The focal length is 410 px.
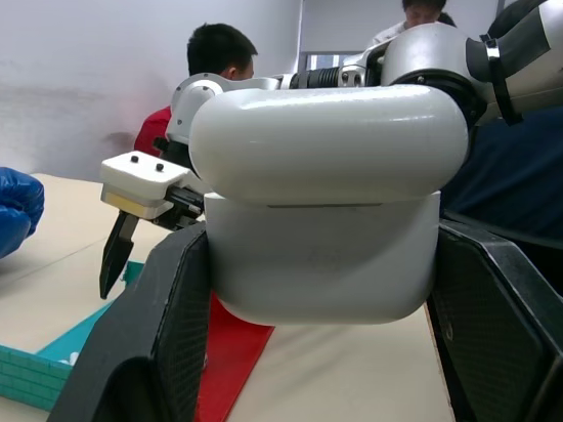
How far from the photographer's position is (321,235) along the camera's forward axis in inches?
3.36

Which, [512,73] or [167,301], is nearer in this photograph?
[167,301]

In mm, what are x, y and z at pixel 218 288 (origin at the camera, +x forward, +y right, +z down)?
(92, -14, 18)

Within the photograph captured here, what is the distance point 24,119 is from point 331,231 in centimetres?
100.9

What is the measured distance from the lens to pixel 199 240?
3.44 inches

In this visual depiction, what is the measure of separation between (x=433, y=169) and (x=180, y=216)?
0.229 metres

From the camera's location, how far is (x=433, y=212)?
8.5 centimetres

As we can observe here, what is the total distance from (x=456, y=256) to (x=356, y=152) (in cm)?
3.1

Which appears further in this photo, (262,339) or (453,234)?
(262,339)

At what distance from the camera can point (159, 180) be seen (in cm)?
25.4

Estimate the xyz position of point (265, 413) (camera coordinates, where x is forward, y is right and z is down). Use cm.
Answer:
(25.4, -1.0, 12.7)

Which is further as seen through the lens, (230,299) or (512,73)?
(512,73)

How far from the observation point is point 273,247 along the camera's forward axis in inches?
3.40

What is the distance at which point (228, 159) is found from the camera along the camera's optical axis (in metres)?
0.074

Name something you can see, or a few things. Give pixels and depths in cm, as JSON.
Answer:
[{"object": "case", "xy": [31, 373], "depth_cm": 23.0}]

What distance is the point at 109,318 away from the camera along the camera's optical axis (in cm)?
6.4

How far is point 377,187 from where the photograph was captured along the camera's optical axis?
0.076 meters
